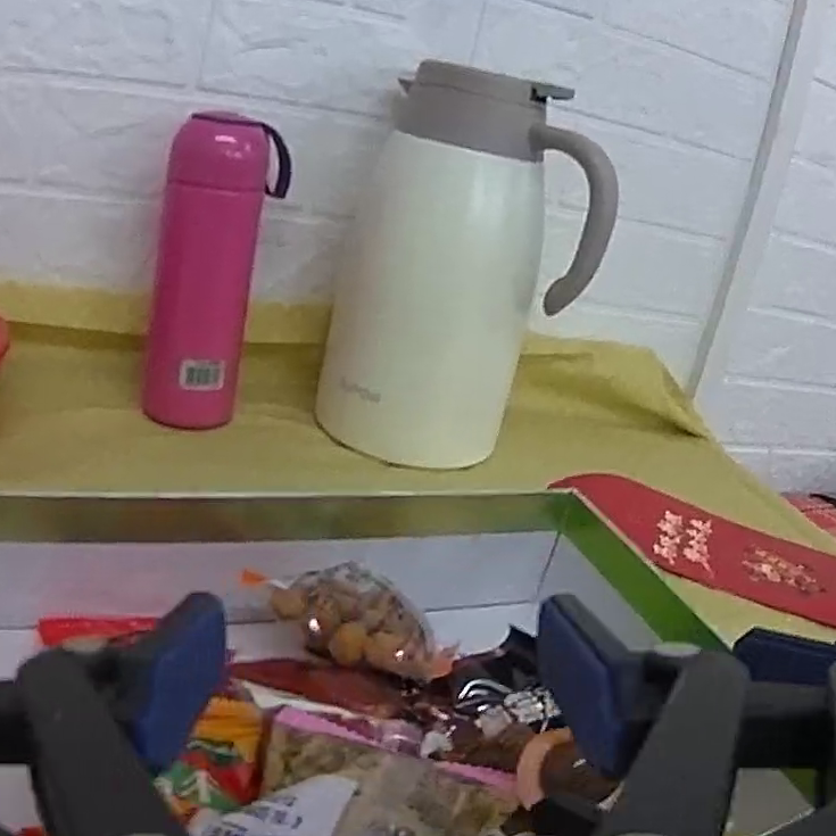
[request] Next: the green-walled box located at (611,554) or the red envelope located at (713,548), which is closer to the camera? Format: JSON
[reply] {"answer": "green-walled box"}
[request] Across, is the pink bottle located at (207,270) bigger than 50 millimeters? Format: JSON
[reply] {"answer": true}
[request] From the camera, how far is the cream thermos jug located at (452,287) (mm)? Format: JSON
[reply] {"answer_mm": 526}
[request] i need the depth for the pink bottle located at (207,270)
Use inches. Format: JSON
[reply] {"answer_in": 20.1}
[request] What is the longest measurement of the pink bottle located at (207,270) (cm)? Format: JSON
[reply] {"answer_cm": 20.6}
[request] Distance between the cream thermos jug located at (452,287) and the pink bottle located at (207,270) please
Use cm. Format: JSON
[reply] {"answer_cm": 15.3}
